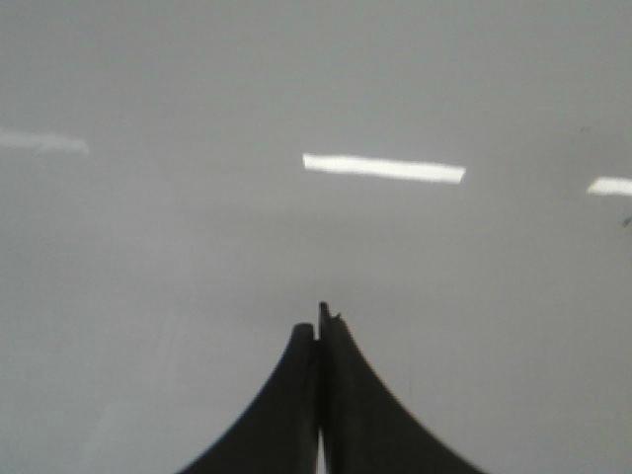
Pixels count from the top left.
Report fingertip-to-bare board seen at (x=297, y=80) range. (in centimetres)
Around 33.2 centimeters, I'd say.
